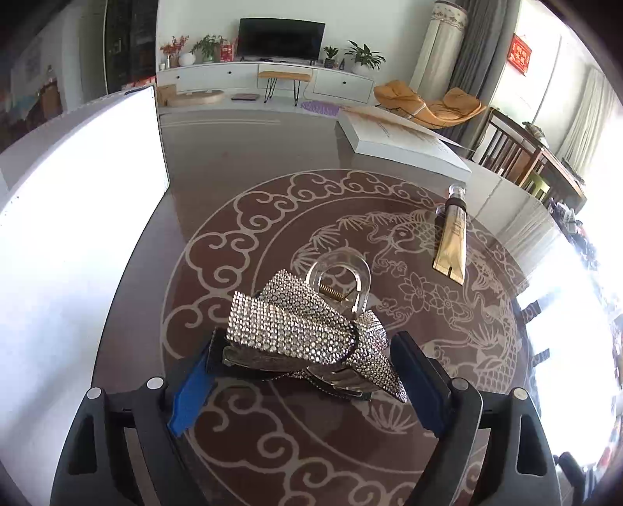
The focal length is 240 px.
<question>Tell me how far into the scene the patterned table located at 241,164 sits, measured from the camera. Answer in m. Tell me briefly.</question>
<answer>0.231 metres, roughly.</answer>
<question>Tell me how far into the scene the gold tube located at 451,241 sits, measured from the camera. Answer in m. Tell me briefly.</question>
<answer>0.193 metres, roughly.</answer>
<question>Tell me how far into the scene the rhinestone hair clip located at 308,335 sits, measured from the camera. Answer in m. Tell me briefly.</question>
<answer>0.087 metres, roughly.</answer>
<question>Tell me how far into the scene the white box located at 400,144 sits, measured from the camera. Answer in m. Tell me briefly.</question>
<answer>0.285 metres, roughly.</answer>
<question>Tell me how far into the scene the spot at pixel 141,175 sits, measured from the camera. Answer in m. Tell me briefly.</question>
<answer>0.141 metres, roughly.</answer>
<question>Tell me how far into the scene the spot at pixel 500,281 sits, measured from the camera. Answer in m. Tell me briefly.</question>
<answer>0.193 metres, roughly.</answer>
